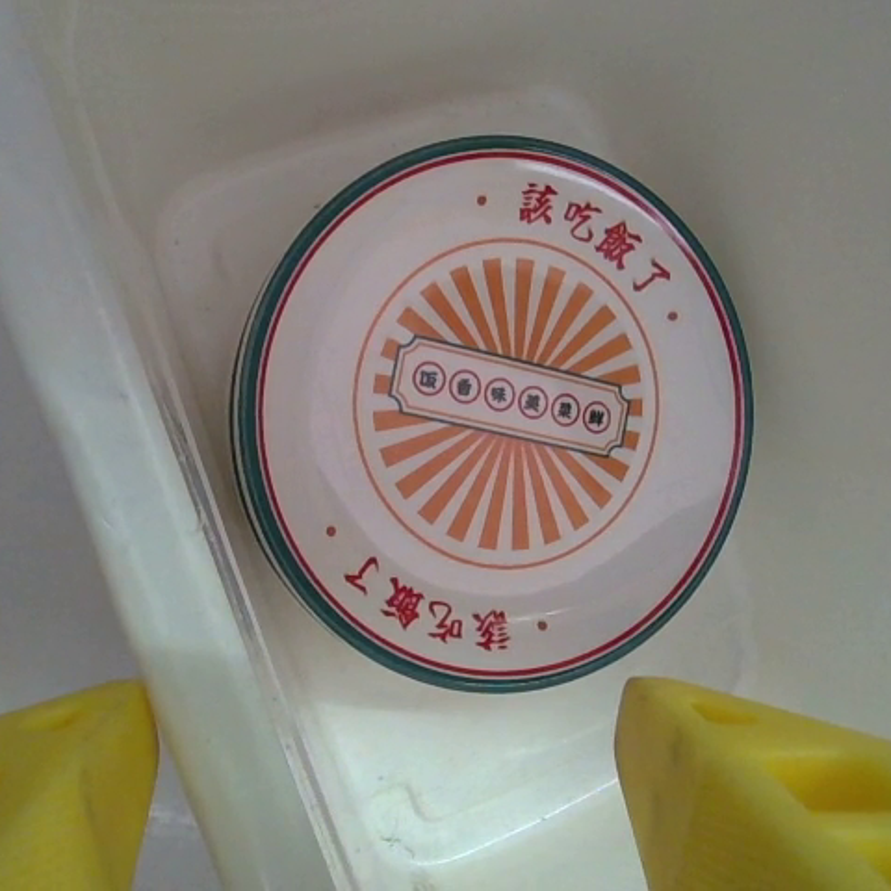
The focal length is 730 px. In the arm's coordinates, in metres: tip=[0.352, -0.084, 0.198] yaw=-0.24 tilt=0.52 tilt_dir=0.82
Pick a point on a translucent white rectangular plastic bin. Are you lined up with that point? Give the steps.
Translucent white rectangular plastic bin: at (143, 147)
Where the gripper would land: (252, 544)
Gap right in the image ≈ -0.036 m
Gap up in the image ≈ 0.139 m
Image right, in the arm's axes = (cos(yaw), sin(yaw)) = (cos(-0.24), sin(-0.24)) = (0.971, -0.238)
Image up, in the arm's axes = (-sin(yaw), cos(yaw)) = (0.238, 0.971)
Move = gap right · image right + gap up · image up = -0.036 · (0.971, -0.238) + 0.139 · (0.238, 0.971) = (-0.002, 0.144) m
New position = tip + move = (0.352, -0.084) + (-0.002, 0.144) = (0.350, 0.060) m
Length of the move = √((-0.002)² + 0.144²) = 0.144 m
Lined up (within 0.02 m)? 0.144 ≥ 0.02, so no
